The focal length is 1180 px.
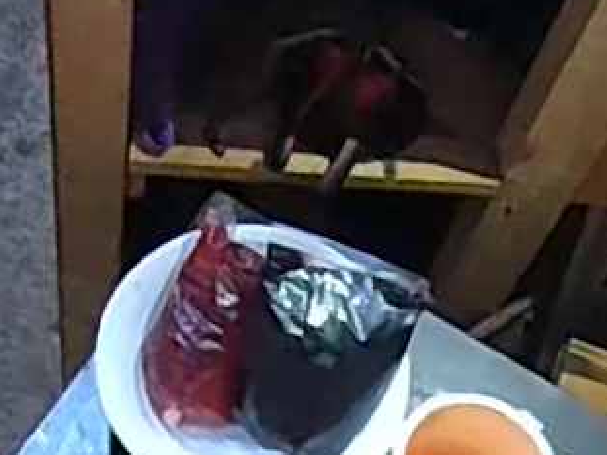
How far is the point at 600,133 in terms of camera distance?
2.433ft

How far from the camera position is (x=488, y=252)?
85.7 centimetres

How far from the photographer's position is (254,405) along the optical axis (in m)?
0.61

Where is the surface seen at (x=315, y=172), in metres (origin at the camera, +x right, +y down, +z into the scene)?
(0.006, -0.035, 0.753)

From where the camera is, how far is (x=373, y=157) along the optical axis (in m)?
0.78

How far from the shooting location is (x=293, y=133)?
75.7 cm

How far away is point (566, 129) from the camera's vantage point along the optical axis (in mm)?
736

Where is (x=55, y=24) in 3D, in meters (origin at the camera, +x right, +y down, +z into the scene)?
(-0.140, -0.115, 0.655)

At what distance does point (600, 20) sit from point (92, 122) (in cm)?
29.8

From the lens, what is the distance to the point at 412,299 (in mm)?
619

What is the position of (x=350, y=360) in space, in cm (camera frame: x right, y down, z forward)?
(2.2, 6.7, 61.1)

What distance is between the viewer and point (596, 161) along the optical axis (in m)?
0.77

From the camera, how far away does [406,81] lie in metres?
0.80
